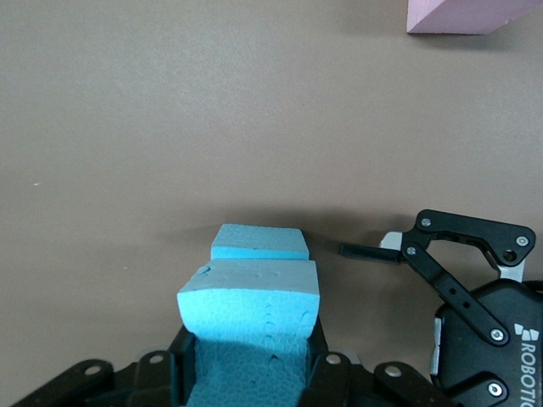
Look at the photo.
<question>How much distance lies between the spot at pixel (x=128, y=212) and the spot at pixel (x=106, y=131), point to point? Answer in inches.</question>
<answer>2.4</answer>
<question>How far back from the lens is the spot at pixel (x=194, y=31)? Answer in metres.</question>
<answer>0.224</answer>
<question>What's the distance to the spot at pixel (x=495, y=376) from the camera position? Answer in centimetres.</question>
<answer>15.7</answer>
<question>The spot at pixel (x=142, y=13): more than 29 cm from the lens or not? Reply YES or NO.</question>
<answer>NO</answer>
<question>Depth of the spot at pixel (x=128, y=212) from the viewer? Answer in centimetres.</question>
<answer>24.5</answer>
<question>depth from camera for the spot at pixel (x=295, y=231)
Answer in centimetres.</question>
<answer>23.5</answer>
